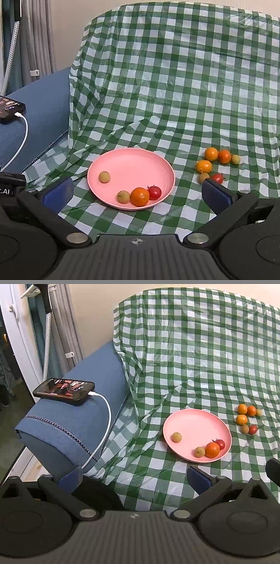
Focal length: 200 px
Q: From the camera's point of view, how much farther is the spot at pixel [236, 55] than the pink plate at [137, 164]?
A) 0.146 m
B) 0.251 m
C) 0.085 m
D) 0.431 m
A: A)
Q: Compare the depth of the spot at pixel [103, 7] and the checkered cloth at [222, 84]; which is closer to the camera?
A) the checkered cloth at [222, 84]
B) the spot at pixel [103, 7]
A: A)
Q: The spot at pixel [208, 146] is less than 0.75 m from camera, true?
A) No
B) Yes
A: B)
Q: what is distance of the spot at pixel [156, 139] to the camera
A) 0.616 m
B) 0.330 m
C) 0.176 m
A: A)
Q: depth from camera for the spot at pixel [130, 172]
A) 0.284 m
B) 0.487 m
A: B)
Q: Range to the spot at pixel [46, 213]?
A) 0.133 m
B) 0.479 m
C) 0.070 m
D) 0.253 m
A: C)
